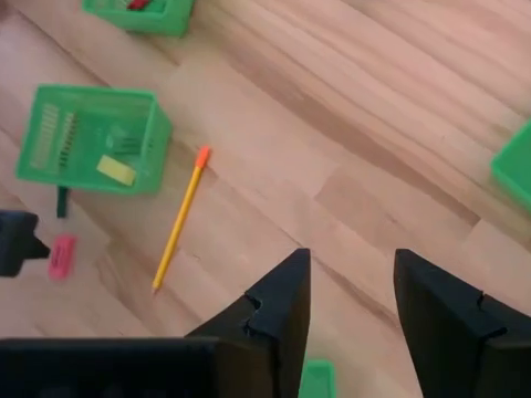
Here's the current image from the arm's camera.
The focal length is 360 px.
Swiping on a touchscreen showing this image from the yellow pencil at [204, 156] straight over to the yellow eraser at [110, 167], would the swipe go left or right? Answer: left
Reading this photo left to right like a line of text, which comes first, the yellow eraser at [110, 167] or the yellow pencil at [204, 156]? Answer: the yellow eraser
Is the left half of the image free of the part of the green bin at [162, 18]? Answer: no
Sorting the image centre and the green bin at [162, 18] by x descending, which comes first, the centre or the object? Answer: the centre
